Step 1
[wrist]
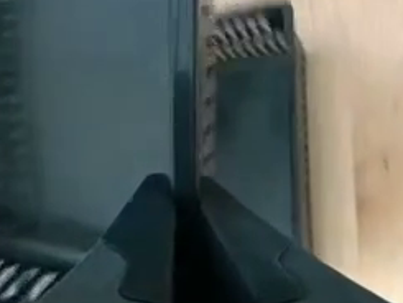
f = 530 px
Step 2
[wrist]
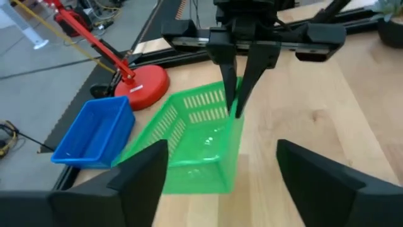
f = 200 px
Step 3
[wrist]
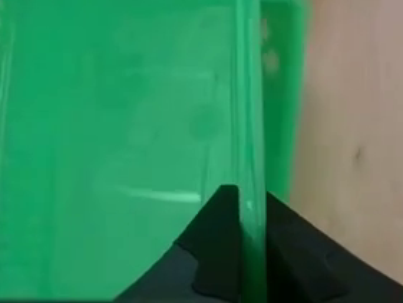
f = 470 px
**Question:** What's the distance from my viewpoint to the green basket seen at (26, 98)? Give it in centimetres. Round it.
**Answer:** 18 cm

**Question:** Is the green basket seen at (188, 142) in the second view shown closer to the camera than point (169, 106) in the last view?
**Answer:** no

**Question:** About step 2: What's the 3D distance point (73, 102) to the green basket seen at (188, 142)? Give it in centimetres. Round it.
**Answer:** 231 cm

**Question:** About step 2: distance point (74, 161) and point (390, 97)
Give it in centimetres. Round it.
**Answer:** 55 cm

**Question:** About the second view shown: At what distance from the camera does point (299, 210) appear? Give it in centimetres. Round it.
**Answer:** 9 cm

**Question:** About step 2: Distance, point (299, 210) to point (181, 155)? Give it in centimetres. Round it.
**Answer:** 20 cm

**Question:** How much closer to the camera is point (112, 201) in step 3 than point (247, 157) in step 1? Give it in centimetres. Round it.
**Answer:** 16 cm

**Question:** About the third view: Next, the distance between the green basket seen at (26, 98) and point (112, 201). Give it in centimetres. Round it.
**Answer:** 6 cm

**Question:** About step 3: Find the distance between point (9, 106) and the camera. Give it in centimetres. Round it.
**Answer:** 18 cm

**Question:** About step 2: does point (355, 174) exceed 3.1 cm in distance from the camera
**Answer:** yes

